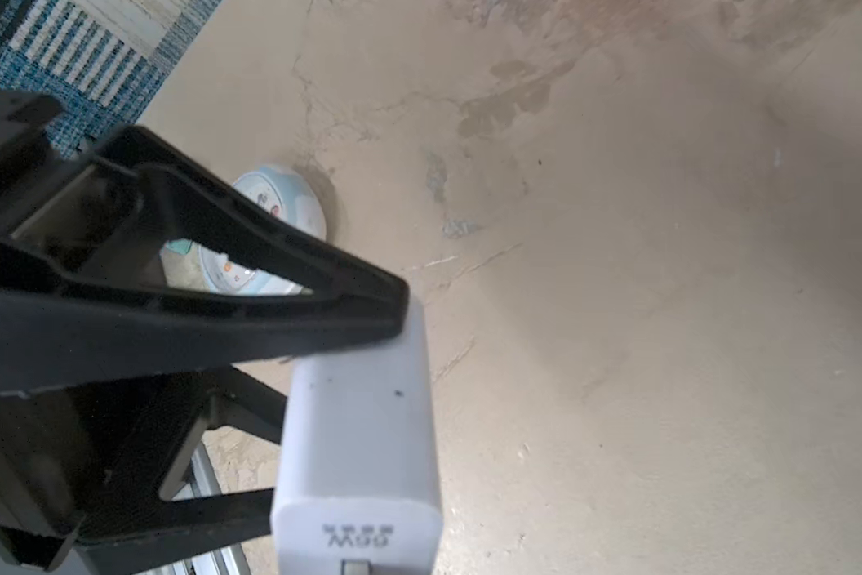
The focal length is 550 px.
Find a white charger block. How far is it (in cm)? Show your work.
Location: (359, 507)
Edges: (278, 476), (437, 461)
Apparent span = √((437 - 278)² + (476 - 461)²) = 160 px
Physical span ≈ 2.7 cm
Distance = focal length × physical span / apparent span = 550 × 2.7 / 160 = 9.3 cm
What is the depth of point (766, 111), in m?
0.264
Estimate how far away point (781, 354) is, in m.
0.244
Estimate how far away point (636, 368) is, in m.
0.276
